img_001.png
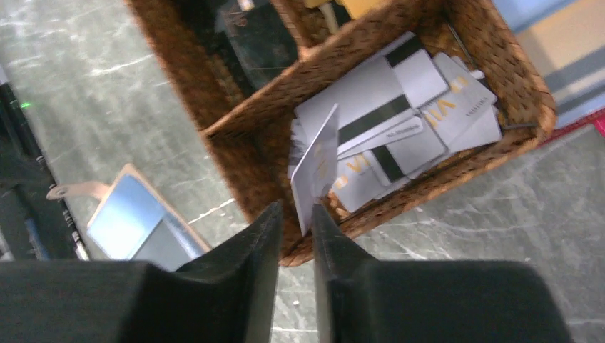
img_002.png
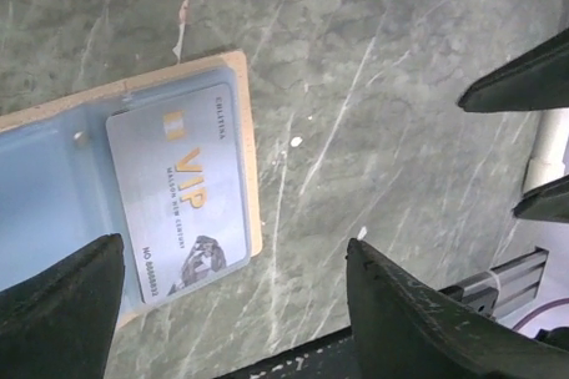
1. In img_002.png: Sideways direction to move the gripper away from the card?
right
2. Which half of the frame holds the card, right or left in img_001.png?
right
